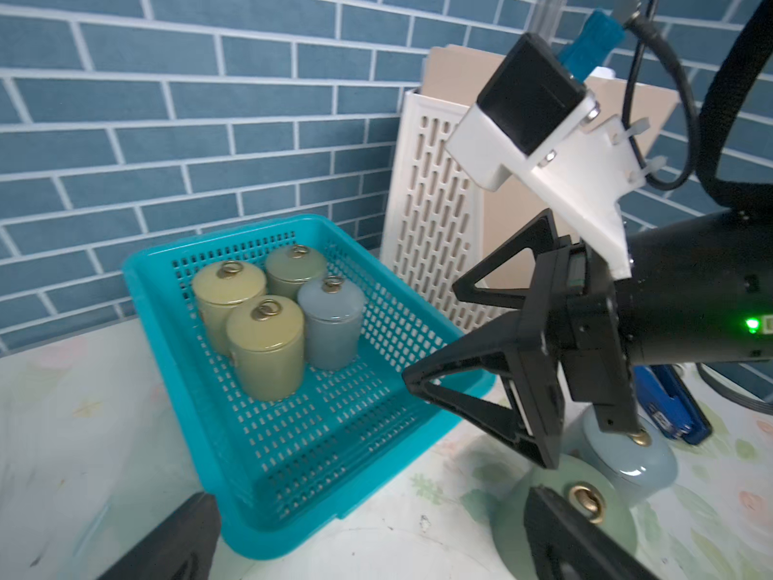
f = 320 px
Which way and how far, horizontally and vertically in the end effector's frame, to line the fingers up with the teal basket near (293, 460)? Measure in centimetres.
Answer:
The in-plane displacement from the gripper axis to the teal basket near (293, 460) amounts to 8.1 centimetres to the left and 19.2 centimetres down.
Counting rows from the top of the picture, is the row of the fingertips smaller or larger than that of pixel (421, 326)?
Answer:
The row number is larger for the fingertips.
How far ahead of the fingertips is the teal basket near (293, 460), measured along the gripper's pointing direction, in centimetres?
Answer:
17.0 centimetres from the fingertips.
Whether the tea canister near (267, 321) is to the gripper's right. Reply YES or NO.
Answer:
NO.
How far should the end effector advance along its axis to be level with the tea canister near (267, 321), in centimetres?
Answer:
Close to 22.9 centimetres.
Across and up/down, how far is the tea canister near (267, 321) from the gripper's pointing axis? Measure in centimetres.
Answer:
Aligning the claw with the tea canister near (267, 321) in gripper coordinates takes 10.7 centimetres to the left and 7.2 centimetres down.
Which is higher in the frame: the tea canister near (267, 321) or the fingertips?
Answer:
In the frame, the tea canister near (267, 321) appears higher than the fingertips.
